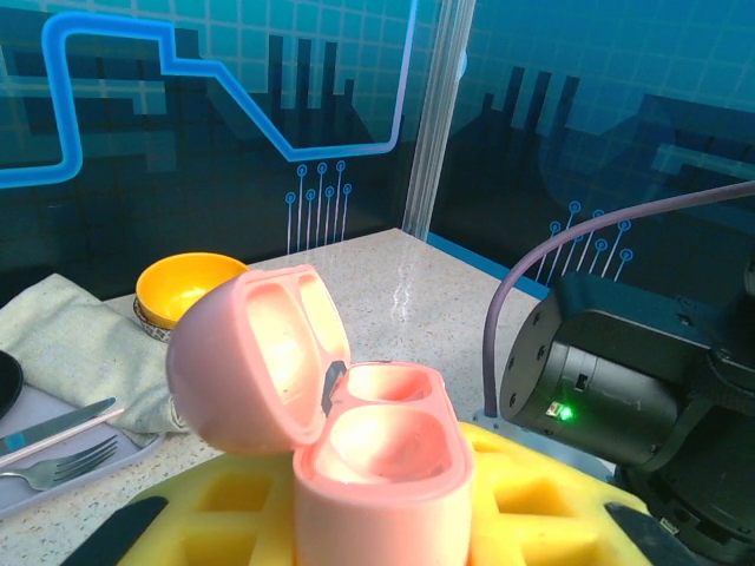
Pushing the fork at (x=51, y=472) in a straight line until it touches the lid at (x=253, y=350): which way does the fork at (x=51, y=472) travel in the camera's view, right or left? Right.
If a crop mistakenly cut the knife at (x=32, y=435) out of the photo, which half was removed, left or right? Left.
Suppose you skip the lid at (x=253, y=350) except when it is nearer the camera than the knife at (x=32, y=435). Do you skip the lid at (x=253, y=350)? No.
